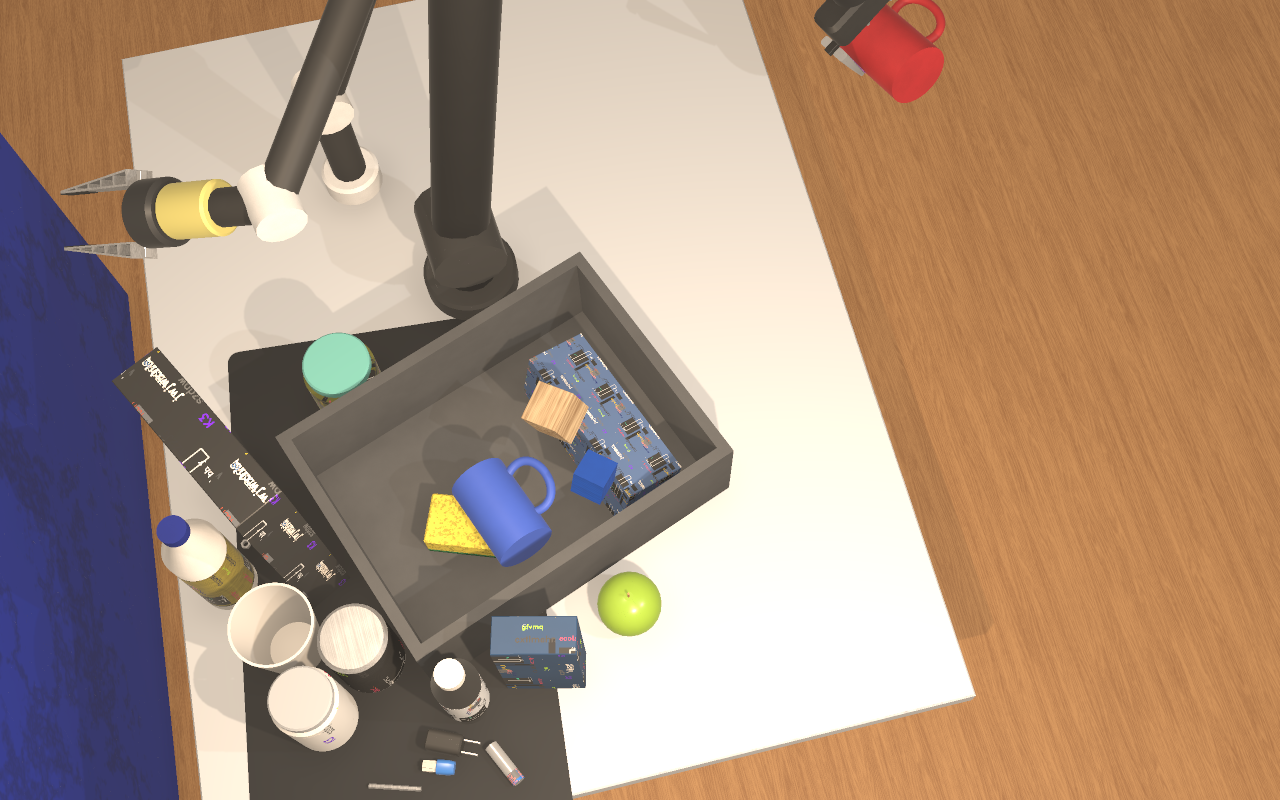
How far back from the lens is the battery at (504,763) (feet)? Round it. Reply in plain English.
Somewhere near 5 ft.
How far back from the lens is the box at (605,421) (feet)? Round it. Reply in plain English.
Somewhere near 5 ft.
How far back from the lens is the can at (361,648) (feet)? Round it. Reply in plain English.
Somewhere near 5 ft.
